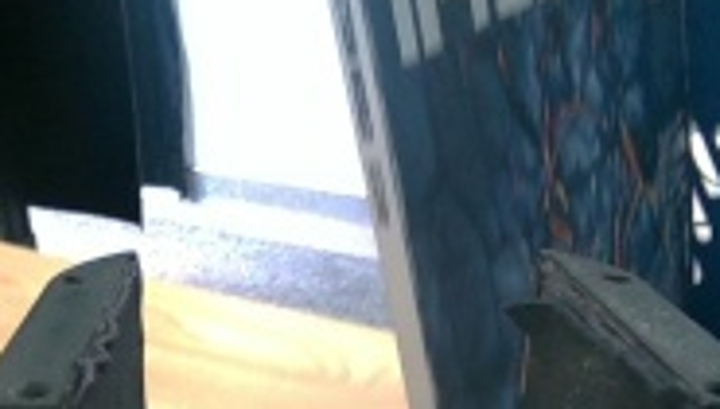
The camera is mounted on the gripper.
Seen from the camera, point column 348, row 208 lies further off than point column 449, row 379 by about 1.79m.
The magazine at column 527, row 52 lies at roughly 0.20m from the camera.
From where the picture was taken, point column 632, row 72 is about 0.27m away.
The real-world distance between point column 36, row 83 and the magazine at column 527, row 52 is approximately 1.47m.
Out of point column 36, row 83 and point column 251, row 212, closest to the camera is point column 36, row 83.
